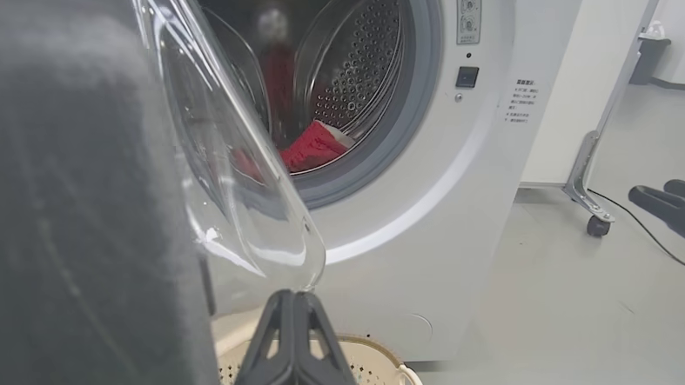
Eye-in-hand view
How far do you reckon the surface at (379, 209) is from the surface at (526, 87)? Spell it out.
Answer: Twenty-one centimetres
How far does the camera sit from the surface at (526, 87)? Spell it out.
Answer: Forty-nine centimetres
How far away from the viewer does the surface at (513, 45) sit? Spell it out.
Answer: Forty-seven centimetres
